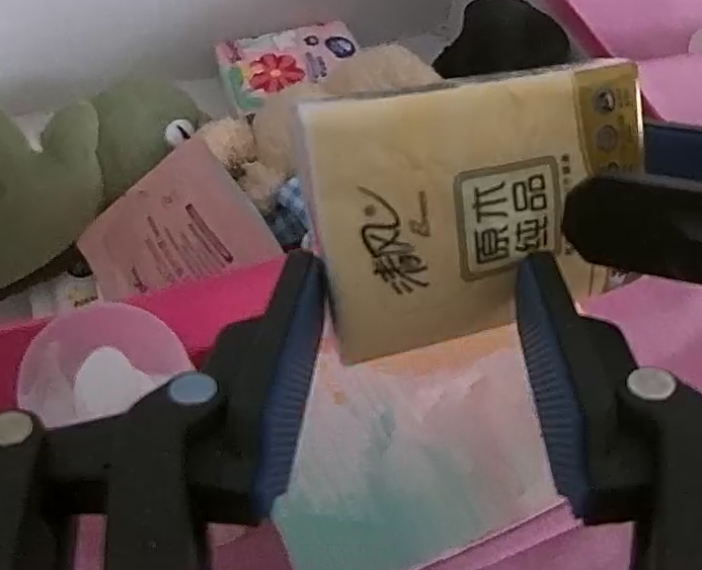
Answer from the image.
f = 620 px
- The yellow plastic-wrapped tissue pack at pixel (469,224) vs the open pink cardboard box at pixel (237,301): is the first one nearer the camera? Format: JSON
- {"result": true}
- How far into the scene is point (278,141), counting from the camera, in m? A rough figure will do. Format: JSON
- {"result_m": 0.24}
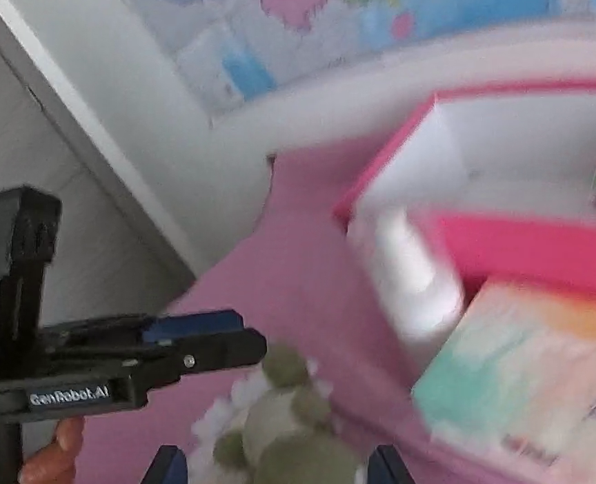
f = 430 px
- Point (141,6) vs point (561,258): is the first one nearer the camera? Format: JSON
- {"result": false}
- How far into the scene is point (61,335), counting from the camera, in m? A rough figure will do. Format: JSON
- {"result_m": 0.21}
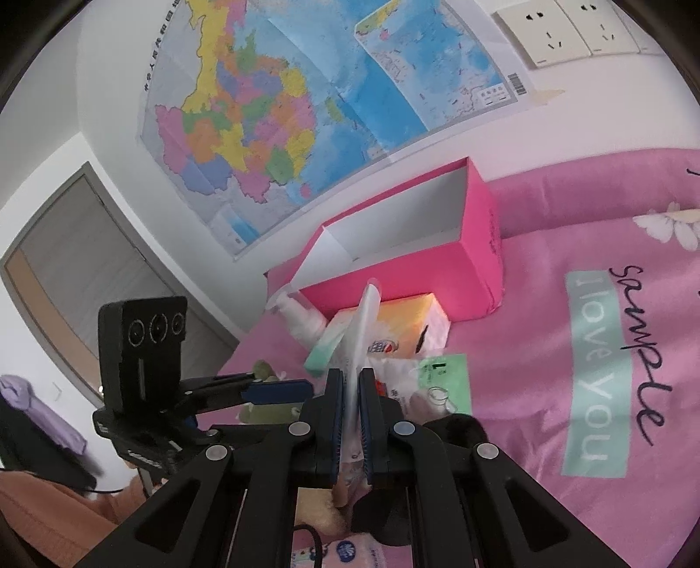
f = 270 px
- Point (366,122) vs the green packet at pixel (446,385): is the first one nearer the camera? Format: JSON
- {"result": false}
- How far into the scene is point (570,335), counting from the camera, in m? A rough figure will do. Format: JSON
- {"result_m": 0.16}
